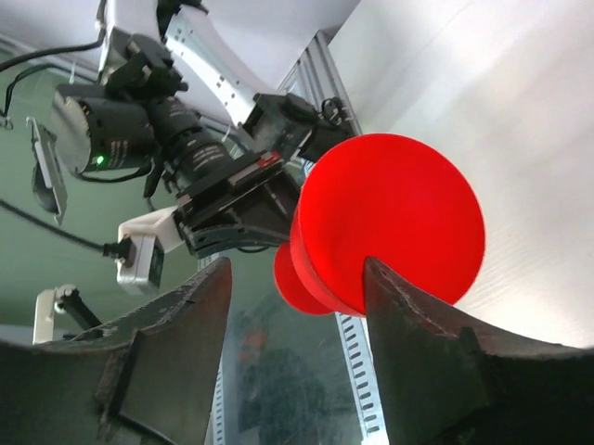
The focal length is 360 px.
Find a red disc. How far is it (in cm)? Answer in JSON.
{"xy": [290, 286], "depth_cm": 29.9}
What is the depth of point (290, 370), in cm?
52.1
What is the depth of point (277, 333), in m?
0.573
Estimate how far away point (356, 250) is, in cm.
15.1
